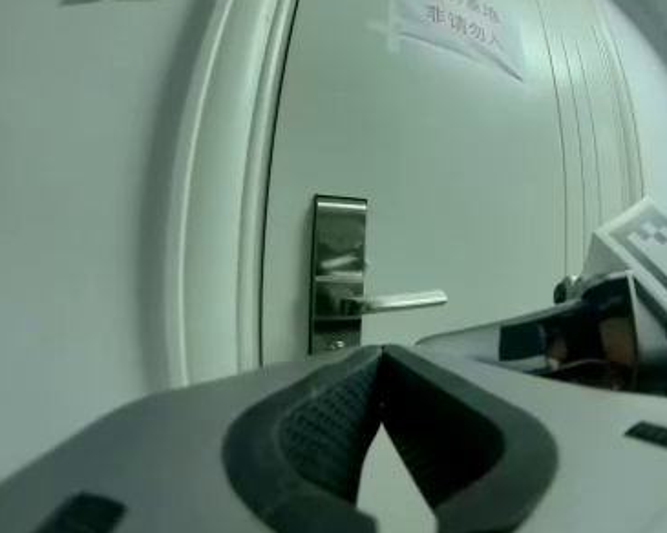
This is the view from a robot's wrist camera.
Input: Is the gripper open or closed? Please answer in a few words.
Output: Closed, with the fingertips together.
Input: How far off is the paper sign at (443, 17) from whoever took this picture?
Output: Somewhere near 13.1 inches.
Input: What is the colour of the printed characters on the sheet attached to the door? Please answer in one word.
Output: Red
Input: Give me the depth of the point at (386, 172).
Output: 13.9 inches.
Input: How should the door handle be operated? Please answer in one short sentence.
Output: Grip or press the lever near its free end and rotate it gently downwards.
